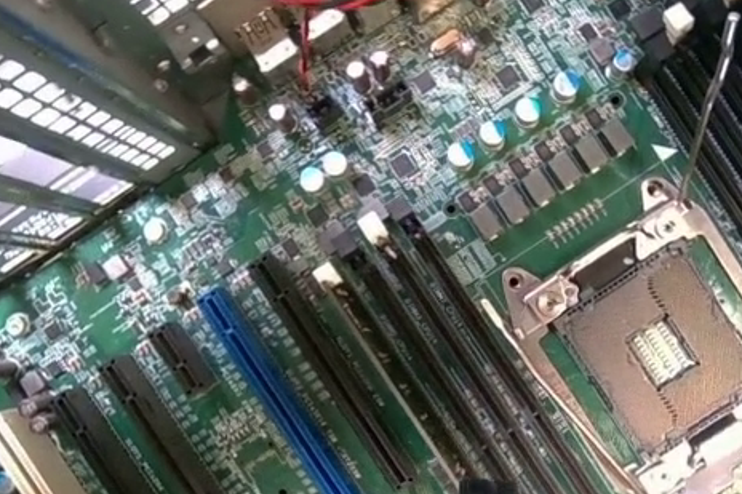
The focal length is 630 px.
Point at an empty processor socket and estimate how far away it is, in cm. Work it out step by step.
Position in the image: (667, 349)
Edge pixels: (615, 281), (707, 425)
Size in pixels = √((707 - 615)² + (425 - 281)²) = 171 px
True size ≈ 5.8 cm
Distance from the camera = focal length · true size / size in pixels = 630 · 5.8 / 171 = 21.4 cm
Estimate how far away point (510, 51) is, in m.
0.213
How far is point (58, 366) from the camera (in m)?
0.217
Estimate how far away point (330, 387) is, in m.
0.206
